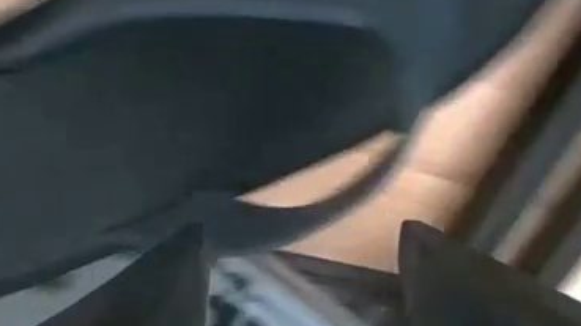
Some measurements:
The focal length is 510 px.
How far away from the viewer does the spot at pixel (301, 38) sit in metres? -> 0.180 meters
Who's closer to the camera, the spot at pixel (339, 128) or the spot at pixel (545, 114)? -> The spot at pixel (339, 128)
how far is it the spot at pixel (192, 30) to the spot at pixel (545, 114)
Report lengths in metres. -> 0.175 meters
Is the distance from the camera to the spot at pixel (506, 73) smaller than the distance from the camera to the spot at pixel (129, 216)? Yes or no? -> No
Estimate the distance between the camera and the spot at pixel (192, 30). Report lengths in metres. -> 0.168 meters
distance from camera to the spot at pixel (93, 222) in metres? -> 0.186 meters
